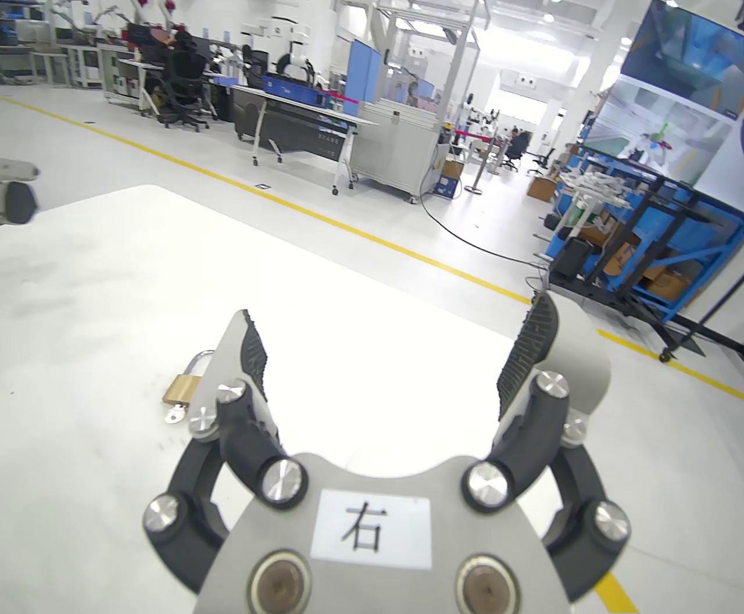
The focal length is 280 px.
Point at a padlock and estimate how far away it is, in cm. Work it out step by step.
Location: (179, 393)
Opposite edges: (166, 422), (197, 354)
Apparent span = √((197 − 166)² + (422 − 354)²) = 75 px
Real span ≈ 8.6 cm
Depth = focal length × real span ÷ apparent span = 280 × 8.6 ÷ 75 = 32.1 cm
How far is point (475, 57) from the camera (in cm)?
288.0
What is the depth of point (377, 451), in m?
0.306
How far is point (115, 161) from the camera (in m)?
2.533
